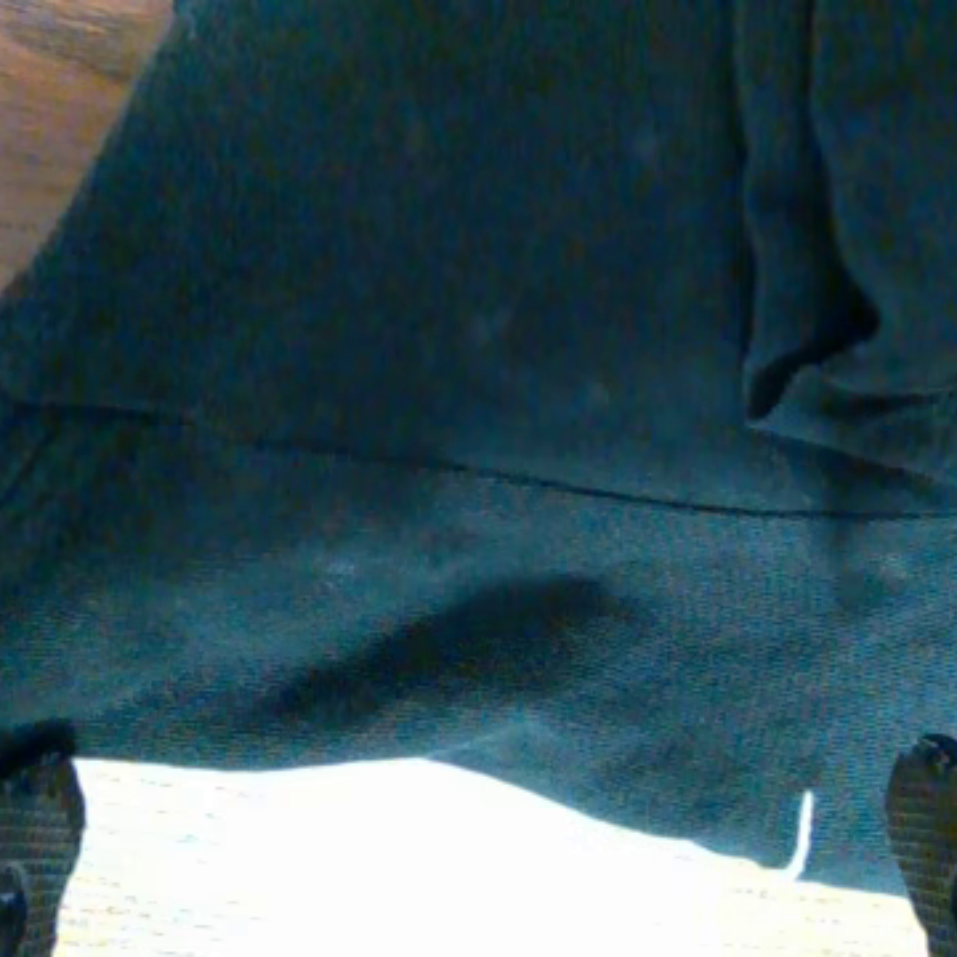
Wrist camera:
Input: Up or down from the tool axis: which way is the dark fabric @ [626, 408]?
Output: up
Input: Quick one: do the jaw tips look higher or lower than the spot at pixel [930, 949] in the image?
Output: higher
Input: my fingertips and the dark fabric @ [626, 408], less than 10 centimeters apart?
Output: yes
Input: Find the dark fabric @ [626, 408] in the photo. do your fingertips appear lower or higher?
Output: lower
